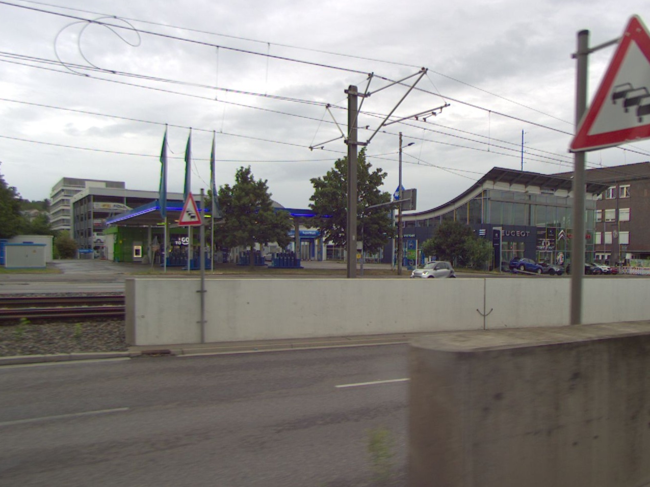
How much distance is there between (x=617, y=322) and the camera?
57.3ft

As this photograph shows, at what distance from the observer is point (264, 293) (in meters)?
11.9

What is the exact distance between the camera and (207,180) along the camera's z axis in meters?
37.8

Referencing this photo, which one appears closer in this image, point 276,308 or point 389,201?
point 276,308

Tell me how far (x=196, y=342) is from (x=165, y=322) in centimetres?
79

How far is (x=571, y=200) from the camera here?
68037 millimetres

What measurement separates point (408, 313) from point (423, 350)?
3625 millimetres

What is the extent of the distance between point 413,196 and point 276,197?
13.5 metres

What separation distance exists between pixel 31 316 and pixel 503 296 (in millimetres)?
13076

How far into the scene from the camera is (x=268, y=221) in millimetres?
39923

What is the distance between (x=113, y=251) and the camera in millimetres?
67740

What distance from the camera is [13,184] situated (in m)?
58.0

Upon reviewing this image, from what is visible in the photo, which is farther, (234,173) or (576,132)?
(234,173)

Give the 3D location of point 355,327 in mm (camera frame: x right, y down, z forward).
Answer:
(803, 2121, 13125)

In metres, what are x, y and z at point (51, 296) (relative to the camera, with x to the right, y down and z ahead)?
(-7.82, 1.46, 14.64)

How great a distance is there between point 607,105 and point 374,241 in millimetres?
41308

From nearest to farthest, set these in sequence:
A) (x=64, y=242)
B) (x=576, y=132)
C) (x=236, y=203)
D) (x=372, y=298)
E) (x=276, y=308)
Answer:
(x=576, y=132) < (x=276, y=308) < (x=372, y=298) < (x=236, y=203) < (x=64, y=242)

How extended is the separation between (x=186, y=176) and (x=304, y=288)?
1050 inches

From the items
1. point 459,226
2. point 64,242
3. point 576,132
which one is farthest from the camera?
point 64,242

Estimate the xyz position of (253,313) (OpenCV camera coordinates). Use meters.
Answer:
(-1.65, 1.58, 11.75)

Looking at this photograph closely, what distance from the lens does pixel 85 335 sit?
1015 cm

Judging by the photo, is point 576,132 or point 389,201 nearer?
point 576,132

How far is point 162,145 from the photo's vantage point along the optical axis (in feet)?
118
